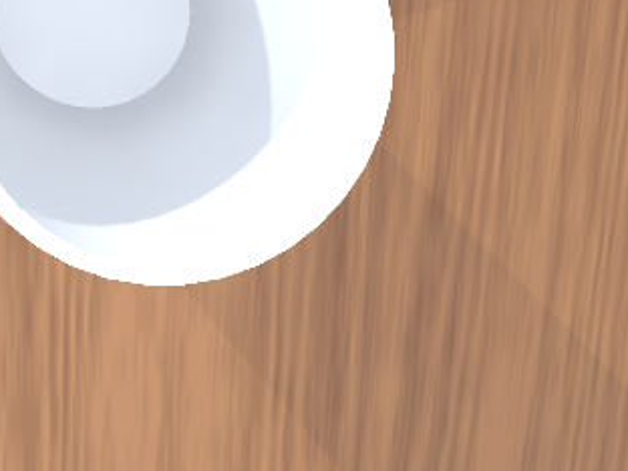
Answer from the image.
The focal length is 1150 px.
Between the cup near (166, 59) and the spot at pixel (419, 335), the more distant from the lens is the spot at pixel (419, 335).
Seen from the camera, of the spot at pixel (141, 286) and the spot at pixel (618, 467) the further one is the spot at pixel (618, 467).
A string stretched from the spot at pixel (419, 335) to the cup near (166, 59) would measure 4.4 inches.
The range from the camera to the spot at pixel (433, 431) is 13.8 inches.
The range from the camera to the spot at pixel (53, 383) is 12.1 inches.
